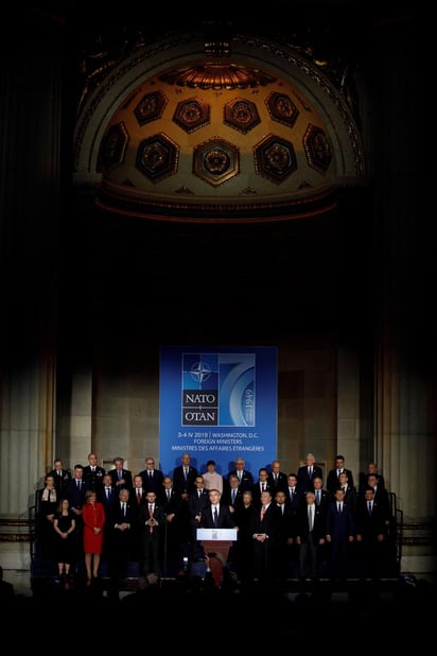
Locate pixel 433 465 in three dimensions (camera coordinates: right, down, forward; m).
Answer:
(3.58, 2.29, 21.39)

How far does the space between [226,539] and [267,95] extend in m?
9.99

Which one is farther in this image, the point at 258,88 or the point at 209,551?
the point at 258,88

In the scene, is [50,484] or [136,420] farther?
[136,420]

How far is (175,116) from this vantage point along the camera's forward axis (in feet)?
85.1

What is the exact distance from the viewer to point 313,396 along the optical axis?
25781 mm

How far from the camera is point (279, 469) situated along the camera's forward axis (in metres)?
23.2

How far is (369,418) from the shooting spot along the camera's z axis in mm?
23391

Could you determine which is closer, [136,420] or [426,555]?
[426,555]

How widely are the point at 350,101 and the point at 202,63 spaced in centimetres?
287

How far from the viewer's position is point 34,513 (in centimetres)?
2103

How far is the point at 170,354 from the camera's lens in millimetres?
24344

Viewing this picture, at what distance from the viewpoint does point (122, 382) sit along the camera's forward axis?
85.2ft

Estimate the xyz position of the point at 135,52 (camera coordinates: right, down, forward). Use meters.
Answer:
(-1.49, -4.93, 22.98)

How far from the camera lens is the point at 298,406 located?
2600cm

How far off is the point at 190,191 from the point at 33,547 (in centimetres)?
893

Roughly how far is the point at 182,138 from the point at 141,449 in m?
6.42

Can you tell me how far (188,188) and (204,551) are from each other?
9.23 metres

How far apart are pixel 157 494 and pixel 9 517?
96.5 inches

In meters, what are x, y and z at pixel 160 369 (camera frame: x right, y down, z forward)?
(-1.10, 0.80, 24.44)

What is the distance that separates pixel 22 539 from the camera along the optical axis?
2083 centimetres
